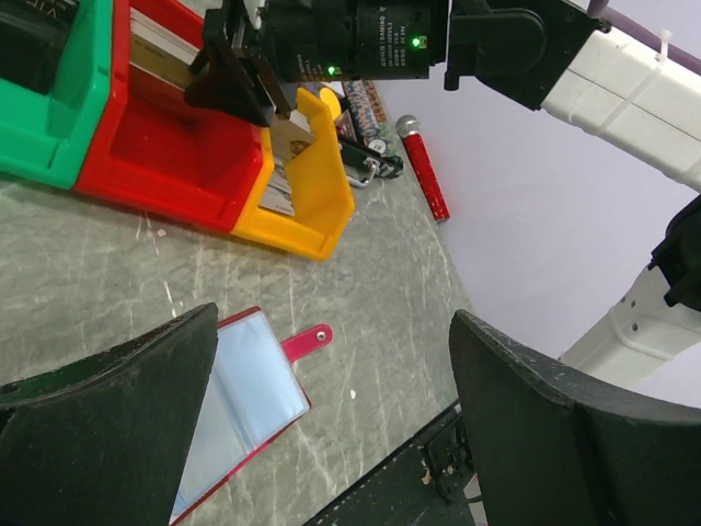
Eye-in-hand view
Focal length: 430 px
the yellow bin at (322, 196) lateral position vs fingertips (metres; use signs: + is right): -0.027
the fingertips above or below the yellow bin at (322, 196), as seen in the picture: below
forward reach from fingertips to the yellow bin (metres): 0.277
